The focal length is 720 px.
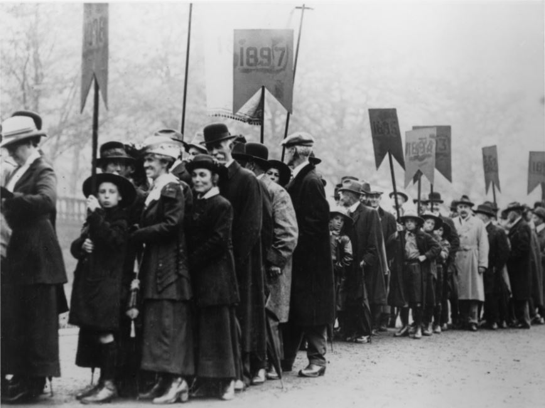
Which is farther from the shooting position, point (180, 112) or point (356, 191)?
point (180, 112)

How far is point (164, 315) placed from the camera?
589 cm

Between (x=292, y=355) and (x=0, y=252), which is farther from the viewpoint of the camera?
(x=292, y=355)

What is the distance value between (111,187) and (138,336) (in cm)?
126

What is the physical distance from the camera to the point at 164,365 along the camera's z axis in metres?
5.82

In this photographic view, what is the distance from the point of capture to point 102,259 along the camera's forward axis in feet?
18.9

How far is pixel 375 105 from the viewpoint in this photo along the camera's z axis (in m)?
12.3

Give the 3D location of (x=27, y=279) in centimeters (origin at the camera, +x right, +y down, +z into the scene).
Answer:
(-193, 59, 562)

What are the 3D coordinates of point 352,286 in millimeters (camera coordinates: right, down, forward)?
(1166, 1202, 10430)

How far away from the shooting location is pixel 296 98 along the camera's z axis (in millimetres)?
13414

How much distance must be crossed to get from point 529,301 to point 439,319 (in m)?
3.09

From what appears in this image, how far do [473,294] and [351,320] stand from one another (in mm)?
3135

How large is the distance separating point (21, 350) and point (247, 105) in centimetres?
463

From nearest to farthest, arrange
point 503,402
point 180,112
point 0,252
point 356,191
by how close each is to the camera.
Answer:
1. point 0,252
2. point 503,402
3. point 356,191
4. point 180,112

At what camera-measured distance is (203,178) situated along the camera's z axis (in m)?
6.25

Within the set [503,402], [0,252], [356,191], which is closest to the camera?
[0,252]

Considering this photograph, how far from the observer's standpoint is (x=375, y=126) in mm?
10930

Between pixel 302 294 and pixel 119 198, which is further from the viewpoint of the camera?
pixel 302 294

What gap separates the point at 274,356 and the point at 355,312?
147 inches

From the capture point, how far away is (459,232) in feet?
42.8

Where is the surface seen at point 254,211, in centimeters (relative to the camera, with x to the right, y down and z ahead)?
(-16, 7, 660)

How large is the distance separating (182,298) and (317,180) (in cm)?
225

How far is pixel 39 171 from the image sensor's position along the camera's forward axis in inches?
228
